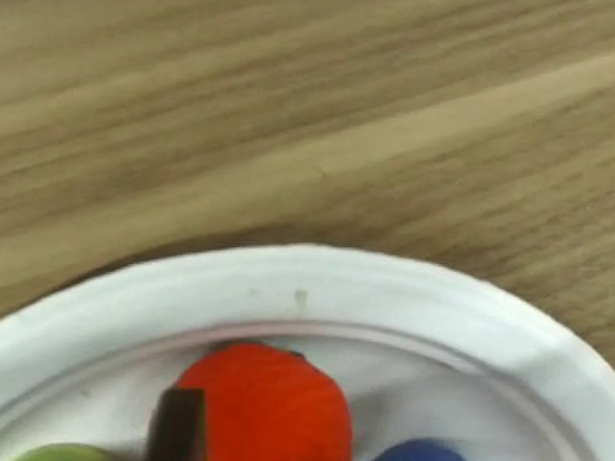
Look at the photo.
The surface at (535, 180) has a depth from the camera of 214 mm.
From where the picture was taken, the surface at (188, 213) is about 202 mm away.
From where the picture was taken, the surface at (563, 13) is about 200 mm away.
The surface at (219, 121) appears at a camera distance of 196 mm.
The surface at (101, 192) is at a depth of 197 mm.
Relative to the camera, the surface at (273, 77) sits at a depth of 194 mm.
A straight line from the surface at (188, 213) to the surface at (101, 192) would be 19 mm long.
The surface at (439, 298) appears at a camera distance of 198 mm.
